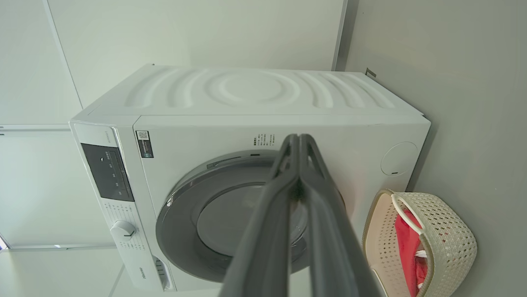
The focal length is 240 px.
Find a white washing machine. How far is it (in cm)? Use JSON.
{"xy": [163, 174], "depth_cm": 45.0}
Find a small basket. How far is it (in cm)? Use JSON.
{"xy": [446, 237], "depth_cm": 42.4}
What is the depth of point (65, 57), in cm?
82.3
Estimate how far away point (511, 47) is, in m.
0.364
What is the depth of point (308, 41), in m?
0.949
